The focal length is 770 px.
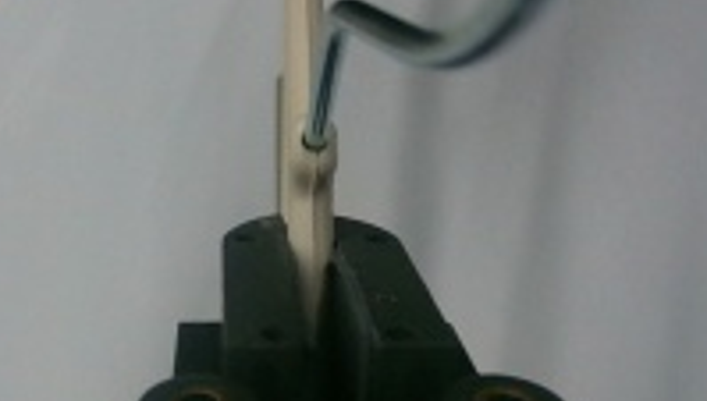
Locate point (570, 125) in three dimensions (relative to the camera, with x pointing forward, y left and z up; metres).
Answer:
(0.294, -0.077, 0.027)

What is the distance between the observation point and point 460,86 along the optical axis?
12.52 inches

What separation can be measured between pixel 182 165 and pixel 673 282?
7.80 inches

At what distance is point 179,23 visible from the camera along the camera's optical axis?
0.392 metres

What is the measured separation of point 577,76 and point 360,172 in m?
0.088

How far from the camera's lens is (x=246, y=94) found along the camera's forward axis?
351 mm

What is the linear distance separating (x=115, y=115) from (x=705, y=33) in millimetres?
253

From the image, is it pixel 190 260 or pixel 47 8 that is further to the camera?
pixel 47 8

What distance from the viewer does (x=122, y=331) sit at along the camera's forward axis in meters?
0.300

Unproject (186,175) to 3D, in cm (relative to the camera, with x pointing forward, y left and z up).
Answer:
(33.5, 7.4, 1.1)

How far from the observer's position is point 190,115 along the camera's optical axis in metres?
0.355

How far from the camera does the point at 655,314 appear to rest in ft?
0.817

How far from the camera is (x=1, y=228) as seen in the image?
1.152 feet

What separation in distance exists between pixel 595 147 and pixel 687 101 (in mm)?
34

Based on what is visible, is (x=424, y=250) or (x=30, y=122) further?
(x=30, y=122)

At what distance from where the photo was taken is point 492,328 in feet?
0.855

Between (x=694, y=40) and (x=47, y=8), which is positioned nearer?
(x=694, y=40)
